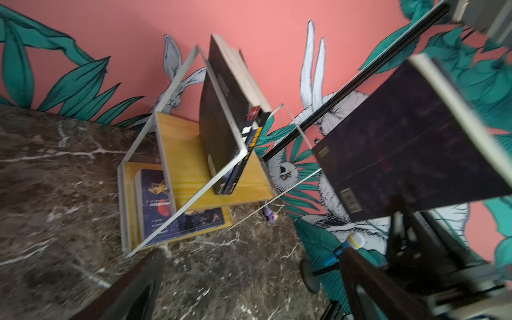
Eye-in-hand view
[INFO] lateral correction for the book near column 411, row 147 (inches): 7.4 to the right
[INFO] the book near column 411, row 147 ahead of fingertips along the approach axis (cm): 12.9
